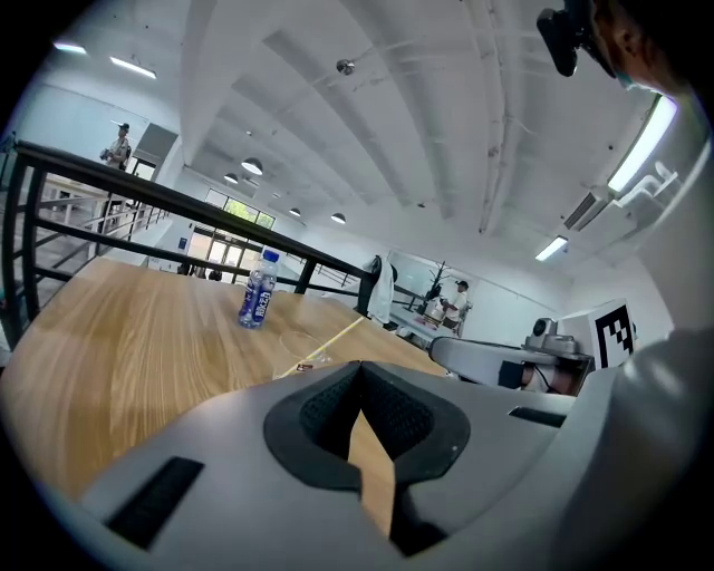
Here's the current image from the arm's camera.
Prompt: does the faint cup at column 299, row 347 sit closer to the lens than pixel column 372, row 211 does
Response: Yes

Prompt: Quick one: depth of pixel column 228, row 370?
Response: 0.240m

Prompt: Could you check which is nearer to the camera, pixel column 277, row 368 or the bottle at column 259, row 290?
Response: Pixel column 277, row 368

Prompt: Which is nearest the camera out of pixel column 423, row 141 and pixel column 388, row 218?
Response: Pixel column 423, row 141

